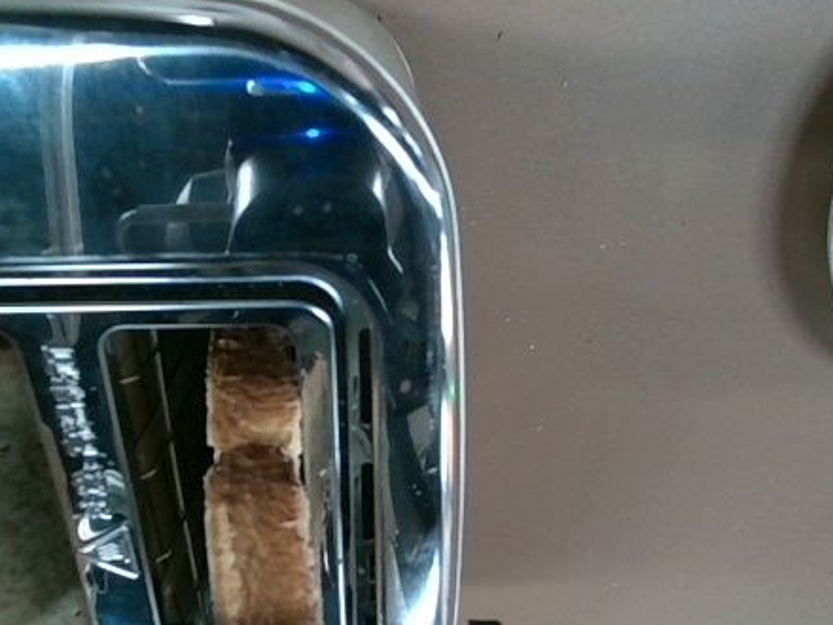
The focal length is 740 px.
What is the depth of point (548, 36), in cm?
27.8
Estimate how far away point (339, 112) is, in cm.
11.7
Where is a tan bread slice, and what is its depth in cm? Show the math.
Pixel: (265, 588)
Edges: (210, 581), (317, 572)
Apparent size = sqrt((317 - 210)^2 + (581 - 572)^2) = 107 px
Actual size ≈ 1.7 cm
Depth = focal length * actual size / apparent size = 740 * 1.7 / 107 = 11.8 cm
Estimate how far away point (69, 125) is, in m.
0.115
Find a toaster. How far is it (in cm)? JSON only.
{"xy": [97, 171], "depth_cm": 11.8}
